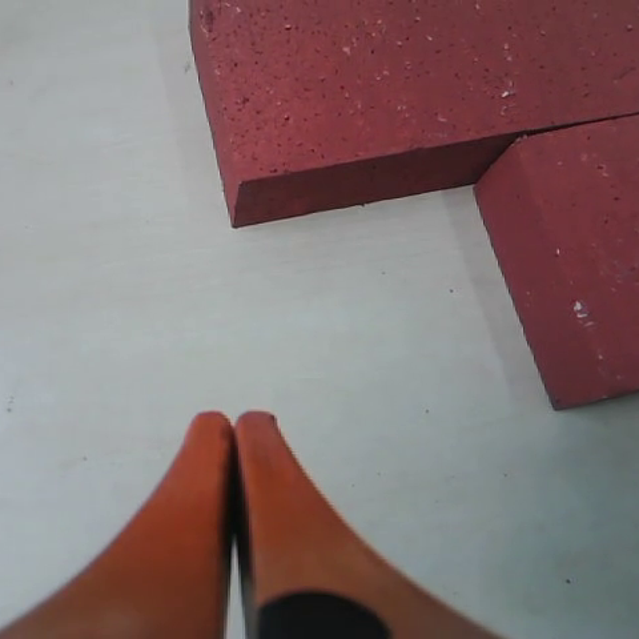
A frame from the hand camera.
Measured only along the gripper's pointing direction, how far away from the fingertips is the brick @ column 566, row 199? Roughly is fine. approximately 19 centimeters
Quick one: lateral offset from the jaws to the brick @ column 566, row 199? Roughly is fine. 15 centimeters to the right
